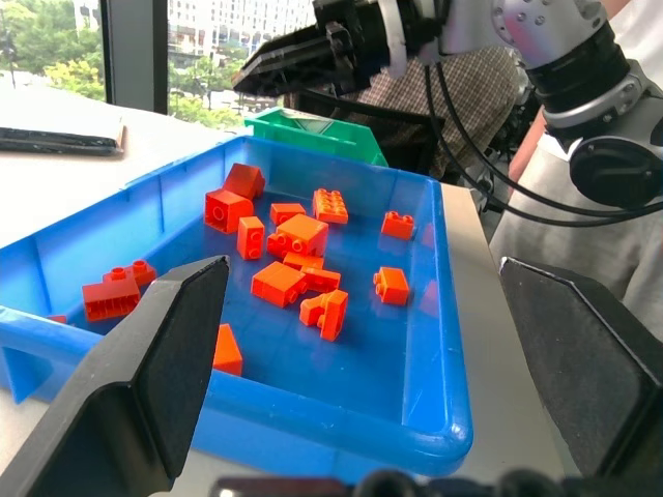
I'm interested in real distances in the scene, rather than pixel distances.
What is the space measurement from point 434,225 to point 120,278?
0.233m

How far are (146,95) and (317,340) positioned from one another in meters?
0.879

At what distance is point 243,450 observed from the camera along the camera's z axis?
179mm

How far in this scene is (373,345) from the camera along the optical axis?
0.269 meters

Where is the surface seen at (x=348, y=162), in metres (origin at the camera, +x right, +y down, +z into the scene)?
(0.019, -0.095, 0.445)

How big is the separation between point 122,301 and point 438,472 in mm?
200

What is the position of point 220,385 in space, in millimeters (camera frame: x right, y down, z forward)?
(-41, 51, 152)

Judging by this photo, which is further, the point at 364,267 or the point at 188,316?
the point at 364,267

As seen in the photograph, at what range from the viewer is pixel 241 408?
14.8cm

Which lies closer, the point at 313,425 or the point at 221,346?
the point at 313,425

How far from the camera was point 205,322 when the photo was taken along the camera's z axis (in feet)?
0.281

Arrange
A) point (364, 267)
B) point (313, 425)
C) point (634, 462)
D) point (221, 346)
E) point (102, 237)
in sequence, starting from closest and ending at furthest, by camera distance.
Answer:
point (634, 462), point (313, 425), point (221, 346), point (102, 237), point (364, 267)

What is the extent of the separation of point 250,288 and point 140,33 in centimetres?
83.6

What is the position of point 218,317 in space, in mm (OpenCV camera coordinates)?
(-26, 16, 95)

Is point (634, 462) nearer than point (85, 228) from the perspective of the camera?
Yes

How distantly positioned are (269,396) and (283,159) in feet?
1.134

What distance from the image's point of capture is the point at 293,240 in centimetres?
32.8

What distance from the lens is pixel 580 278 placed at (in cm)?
7.9

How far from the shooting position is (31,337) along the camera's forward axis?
0.523 feet

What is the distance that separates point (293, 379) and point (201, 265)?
0.160 meters

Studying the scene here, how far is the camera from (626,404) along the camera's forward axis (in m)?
0.062

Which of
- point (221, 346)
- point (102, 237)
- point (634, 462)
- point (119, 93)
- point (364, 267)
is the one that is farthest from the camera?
point (119, 93)

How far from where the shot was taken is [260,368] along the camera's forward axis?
23.5 centimetres
